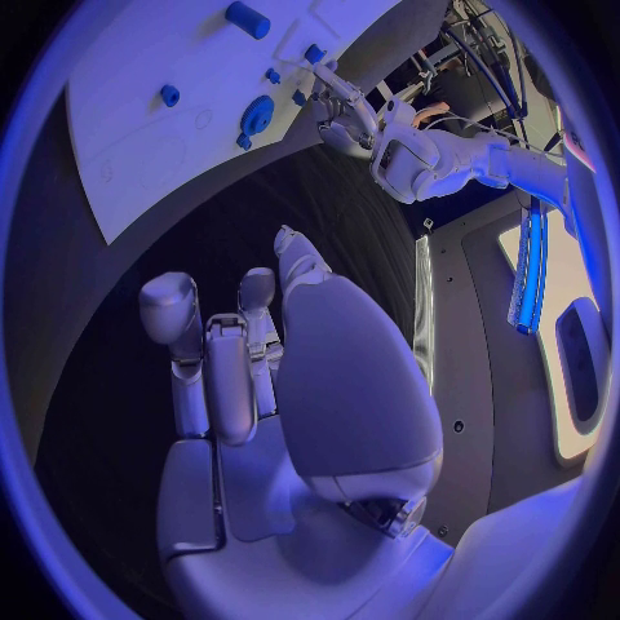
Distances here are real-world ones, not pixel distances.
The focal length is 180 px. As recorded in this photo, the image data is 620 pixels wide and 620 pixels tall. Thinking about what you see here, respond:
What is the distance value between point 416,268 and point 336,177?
6.806ft

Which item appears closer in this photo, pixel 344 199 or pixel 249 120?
pixel 249 120

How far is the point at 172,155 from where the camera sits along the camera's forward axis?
5.60 inches

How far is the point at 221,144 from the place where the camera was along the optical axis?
0.669 ft

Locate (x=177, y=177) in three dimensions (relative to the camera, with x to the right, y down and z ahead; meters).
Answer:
(-0.180, -0.149, 0.179)

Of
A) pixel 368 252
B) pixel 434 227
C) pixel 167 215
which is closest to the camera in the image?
pixel 167 215

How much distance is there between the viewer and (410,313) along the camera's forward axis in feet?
6.662

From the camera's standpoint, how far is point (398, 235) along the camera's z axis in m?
2.126

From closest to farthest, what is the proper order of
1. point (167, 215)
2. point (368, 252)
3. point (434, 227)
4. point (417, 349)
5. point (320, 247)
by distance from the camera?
point (167, 215), point (320, 247), point (368, 252), point (417, 349), point (434, 227)

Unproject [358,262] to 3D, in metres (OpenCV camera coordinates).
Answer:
(0.393, -0.279, 1.249)

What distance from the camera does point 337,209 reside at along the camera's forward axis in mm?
1162

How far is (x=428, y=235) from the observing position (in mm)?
2625

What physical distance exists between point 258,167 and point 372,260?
124.2 cm

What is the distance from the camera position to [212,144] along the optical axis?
0.615 feet

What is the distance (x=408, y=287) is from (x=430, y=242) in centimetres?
111.1

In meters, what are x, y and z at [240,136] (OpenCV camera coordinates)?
(-0.106, -0.227, 0.219)

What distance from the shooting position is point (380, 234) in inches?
64.80

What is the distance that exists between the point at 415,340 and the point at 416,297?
590mm

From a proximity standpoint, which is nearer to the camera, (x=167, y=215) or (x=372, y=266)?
(x=167, y=215)

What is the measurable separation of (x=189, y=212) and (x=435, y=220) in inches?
137.92

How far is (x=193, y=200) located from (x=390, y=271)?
5.965ft

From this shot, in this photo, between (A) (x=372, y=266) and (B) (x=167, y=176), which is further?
(A) (x=372, y=266)

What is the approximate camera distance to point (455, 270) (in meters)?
1.842
